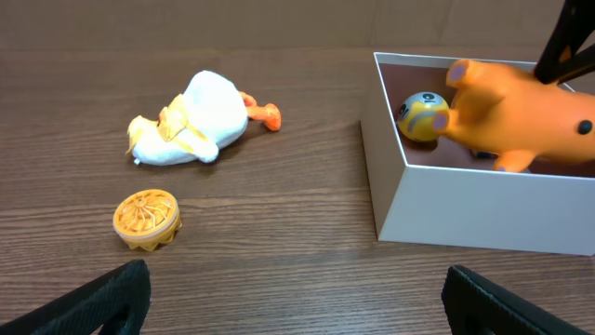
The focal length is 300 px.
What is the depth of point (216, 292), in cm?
23.0
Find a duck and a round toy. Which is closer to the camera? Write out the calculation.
Duck: pixel (199, 125), depth: about 30.5 cm
Round toy: pixel (424, 102), depth: about 33.8 cm
Depths: 30.5 < 33.8
Closer to the camera: duck
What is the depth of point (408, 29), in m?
0.585
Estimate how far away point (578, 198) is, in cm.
21.4
